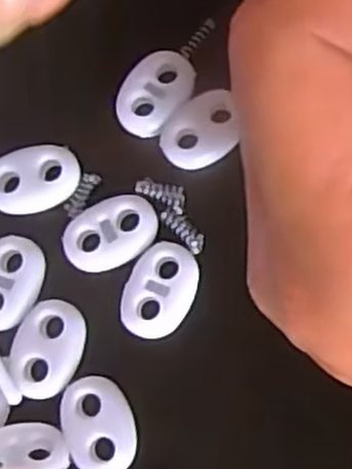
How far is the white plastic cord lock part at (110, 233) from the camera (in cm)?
18.7
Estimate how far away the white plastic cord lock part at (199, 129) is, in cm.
19.3
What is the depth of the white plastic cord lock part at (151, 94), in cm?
19.5
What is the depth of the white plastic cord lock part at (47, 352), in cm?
18.2
